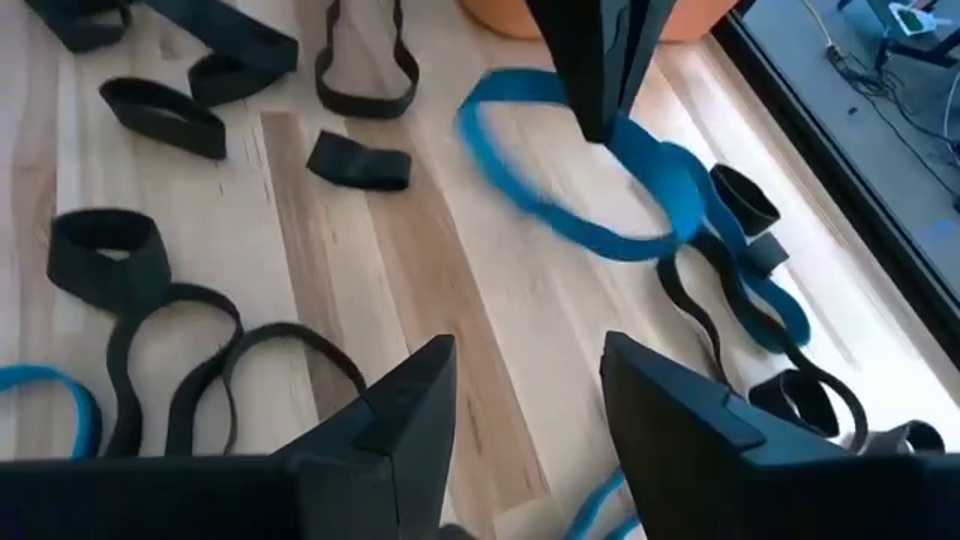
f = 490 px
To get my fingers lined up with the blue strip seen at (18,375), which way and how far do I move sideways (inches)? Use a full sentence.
Centering the tool tip on the blue strip seen at (18,375) calls for a sideways translation of 7.1 inches left.

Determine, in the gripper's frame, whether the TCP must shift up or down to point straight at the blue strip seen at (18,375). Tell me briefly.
It's down in the gripper's frame.

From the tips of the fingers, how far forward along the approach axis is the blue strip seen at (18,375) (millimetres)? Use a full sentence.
The gripper's remaining advance to be level with the blue strip seen at (18,375) is 53 millimetres.

